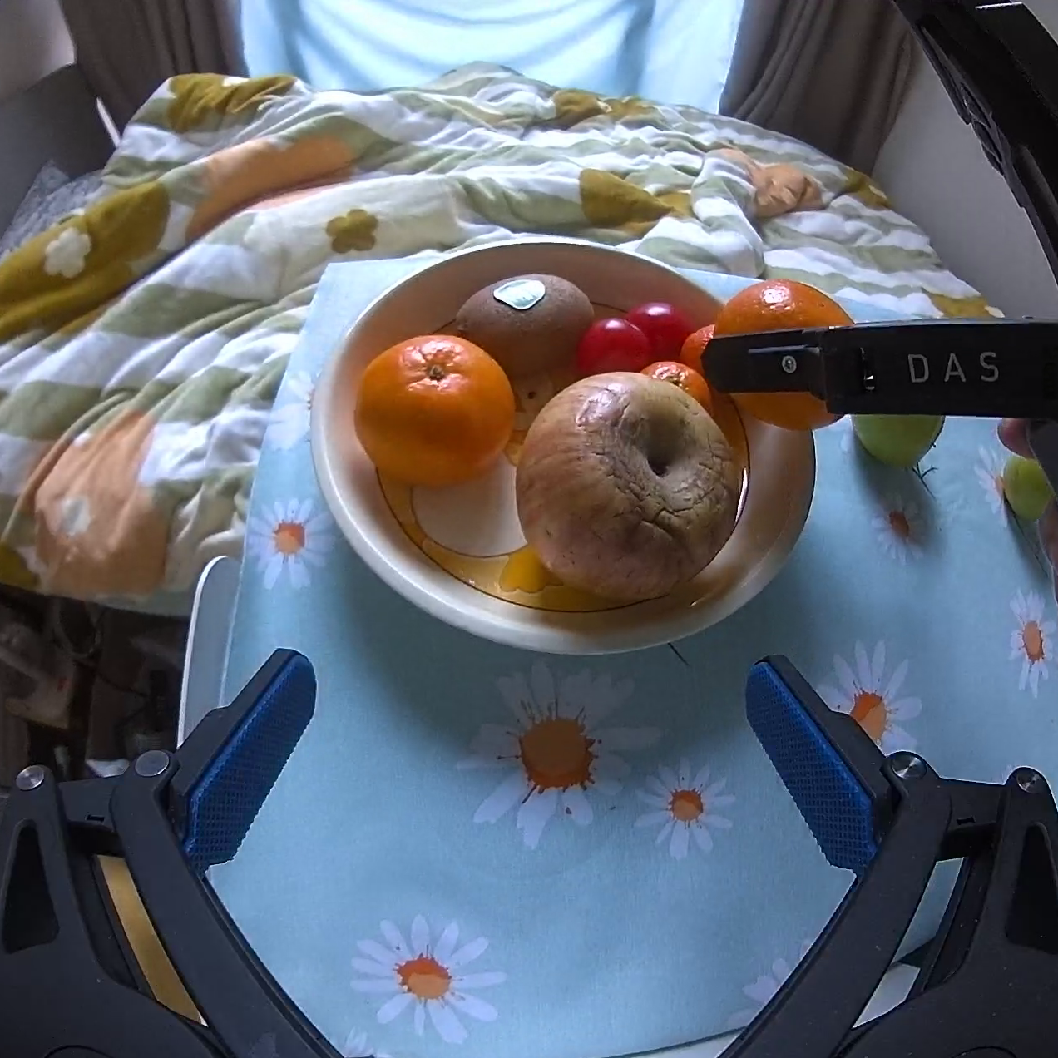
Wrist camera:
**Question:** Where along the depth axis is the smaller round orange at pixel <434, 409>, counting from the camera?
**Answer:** Estimated at 163 millimetres.

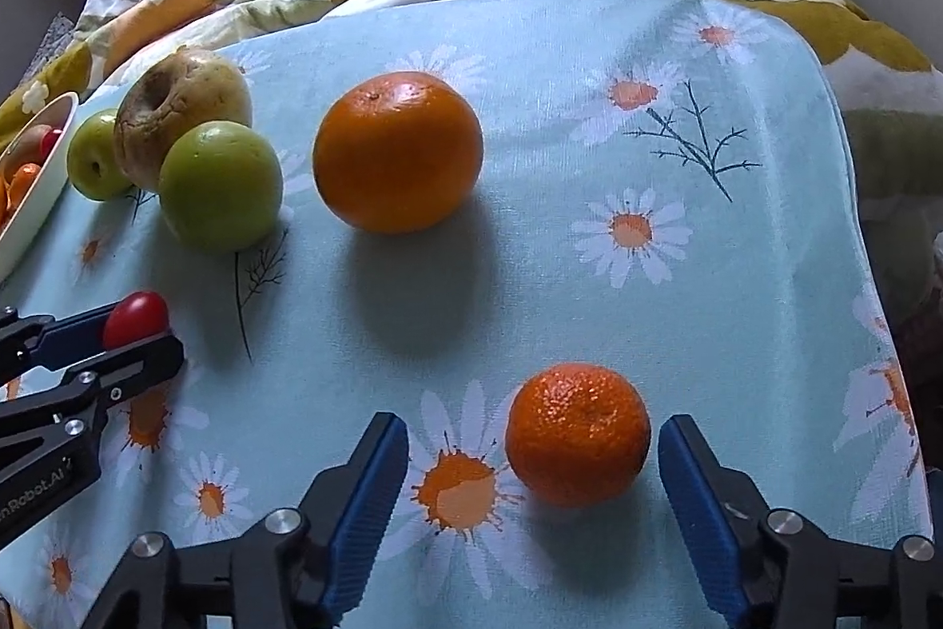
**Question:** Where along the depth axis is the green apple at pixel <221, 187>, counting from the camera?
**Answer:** Estimated at 145 millimetres.

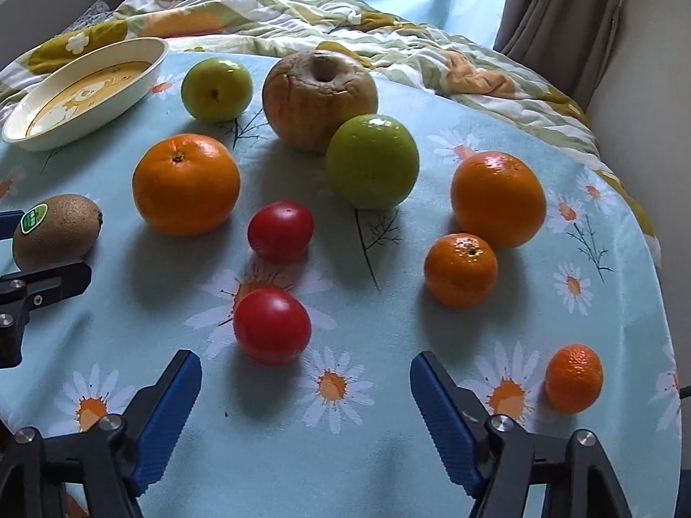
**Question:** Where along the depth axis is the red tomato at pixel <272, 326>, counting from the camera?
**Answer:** Estimated at 124 millimetres.

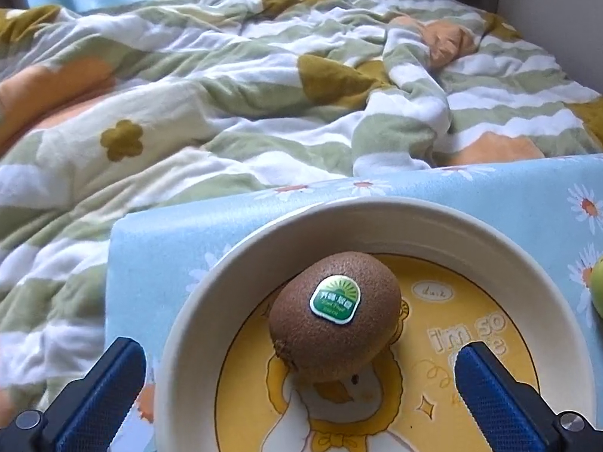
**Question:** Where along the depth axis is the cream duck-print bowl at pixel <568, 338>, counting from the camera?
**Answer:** Estimated at 146 millimetres.

